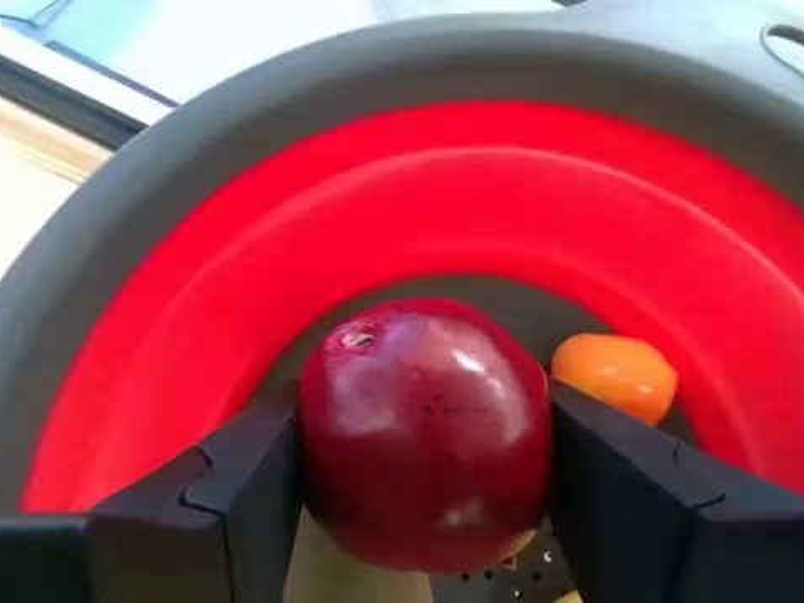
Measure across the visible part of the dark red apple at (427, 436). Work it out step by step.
Real size ≈ 4.1 cm
Edges: (302, 436), (551, 436)
Apparent size = 551 - 302 = 249 px
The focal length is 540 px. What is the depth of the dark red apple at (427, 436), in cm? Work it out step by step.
Distance = focal length · real size / apparent size = 540 · 4.1 / 249 = 8.9 cm
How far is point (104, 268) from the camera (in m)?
0.097
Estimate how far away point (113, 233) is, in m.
0.096
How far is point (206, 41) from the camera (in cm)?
38.4
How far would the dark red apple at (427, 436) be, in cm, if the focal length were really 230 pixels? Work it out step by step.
Distance = focal length · real size / apparent size = 230 · 4.1 / 249 = 3.8 cm
